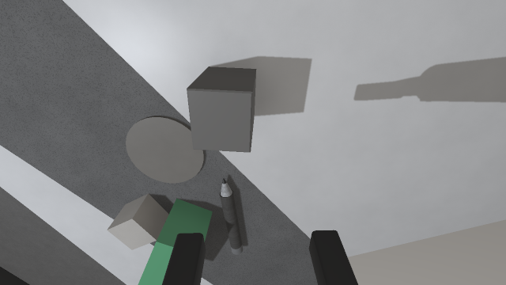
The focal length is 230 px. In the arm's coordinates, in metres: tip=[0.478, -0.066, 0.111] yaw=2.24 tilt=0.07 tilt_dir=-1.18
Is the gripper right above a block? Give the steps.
Block: pixel (222, 109)
Spot straight below the gripper: (261, 106)
Gap right in the image ≈ -0.028 m
Gap up in the image ≈ 0.026 m
Image right, in the arm's axes = (cos(yaw), sin(yaw)) = (cos(2.24), sin(2.24)) = (-0.620, 0.784)
Image up, in the arm's axes = (-sin(yaw), cos(yaw)) = (-0.784, -0.620)
Move = gap right · image right + gap up · image up = -0.028 · (-0.620, 0.784) + 0.026 · (-0.784, -0.620) = (-0.003, -0.038) m
Target = tip + move = (0.478, -0.066) + (-0.003, -0.038) = (0.475, -0.104) m
Distance to move = √((-0.003)² + (-0.038)²) = 0.038 m
Lined up (within 0.02 m)? 0.038 ≥ 0.02, so no
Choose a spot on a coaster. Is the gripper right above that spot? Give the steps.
Coaster: pixel (164, 150)
Spot straight below the gripper: (261, 106)
Gap right in the image ≈ -0.116 m
Gap up in the image ≈ -0.055 m
Image right, in the arm's axes = (cos(yaw), sin(yaw)) = (cos(2.24), sin(2.24)) = (-0.620, 0.784)
Image up, in the arm's axes = (-sin(yaw), cos(yaw)) = (-0.784, -0.620)
Move = gap right · image right + gap up · image up = -0.116 · (-0.620, 0.784) + (-0.055) · (-0.784, -0.620) = (0.115, -0.057) m
Target = tip + move = (0.478, -0.066) + (0.115, -0.057) = (0.593, -0.123) m
Distance to move = √(0.115² + (-0.057)²) = 0.128 m
Lined up (within 0.02 m)? 0.128 ≥ 0.02, so no
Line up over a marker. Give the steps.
Marker: pixel (231, 218)
Spot straight below the gripper: (261, 106)
Gap right in the image ≈ -0.039 m
Gap up in the image ≈ -0.151 m
Image right, in the arm's axes = (cos(yaw), sin(yaw)) = (cos(2.24), sin(2.24)) = (-0.620, 0.784)
Image up, in the arm's axes = (-sin(yaw), cos(yaw)) = (-0.784, -0.620)
Move = gap right · image right + gap up · image up = -0.039 · (-0.620, 0.784) + (-0.151) · (-0.784, -0.620) = (0.143, 0.063) m
Target = tip + move = (0.478, -0.066) + (0.143, 0.063) = (0.621, -0.003) m
Distance to move = √(0.143² + 0.063²) = 0.156 m
Lined up before the move (within 0.02 m)? 0.156 ≥ 0.02, so no
